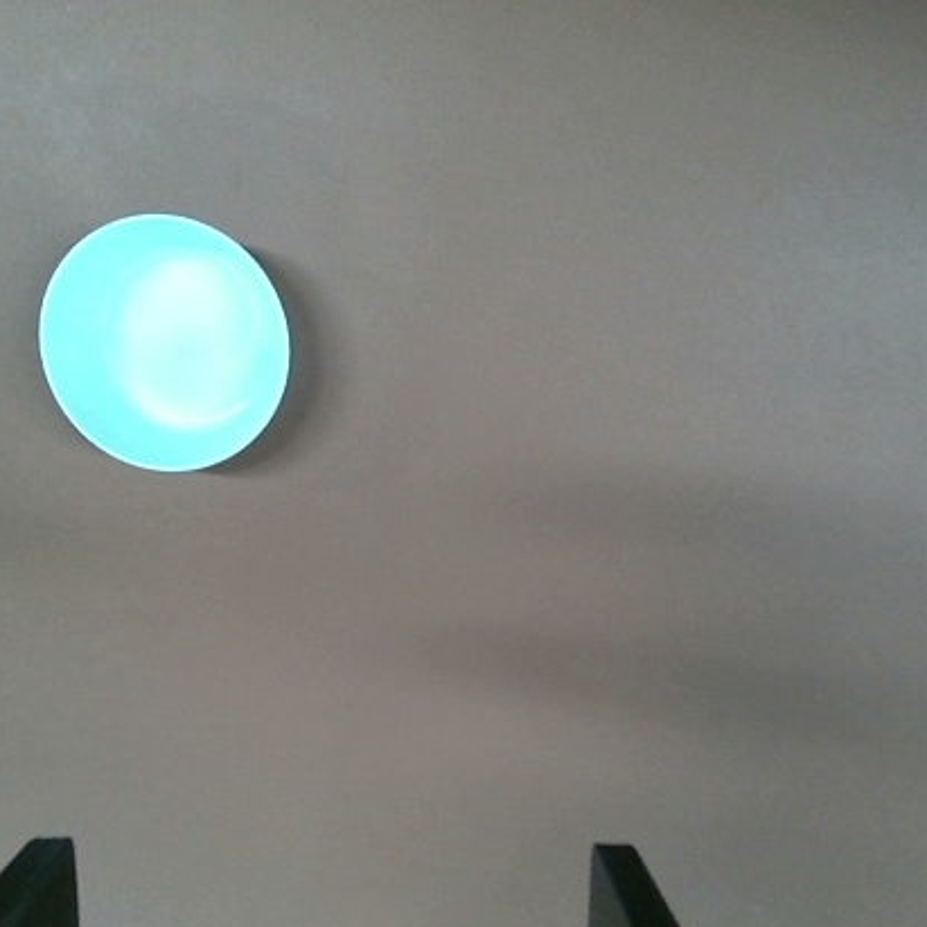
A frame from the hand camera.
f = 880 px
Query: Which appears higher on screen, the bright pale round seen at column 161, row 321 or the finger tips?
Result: The bright pale round seen at column 161, row 321
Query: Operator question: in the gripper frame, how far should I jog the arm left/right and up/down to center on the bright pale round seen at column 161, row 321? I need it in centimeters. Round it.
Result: Left by 11 cm, up by 14 cm
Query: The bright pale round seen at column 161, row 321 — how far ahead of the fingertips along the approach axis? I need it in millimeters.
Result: 300 mm
